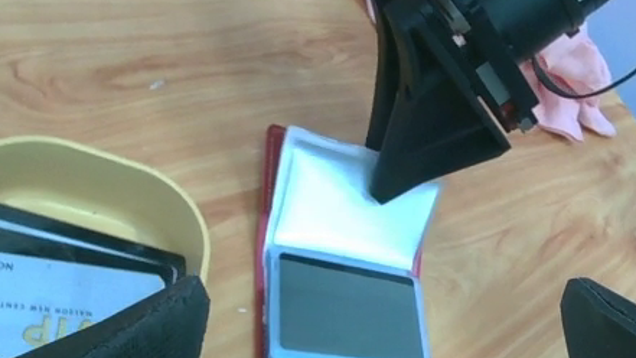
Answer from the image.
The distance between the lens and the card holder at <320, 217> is 35 centimeters.
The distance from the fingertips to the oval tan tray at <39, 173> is 19 centimeters.
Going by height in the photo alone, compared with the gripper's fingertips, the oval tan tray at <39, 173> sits higher.
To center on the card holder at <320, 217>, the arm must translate left.
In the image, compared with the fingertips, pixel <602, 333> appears lower.
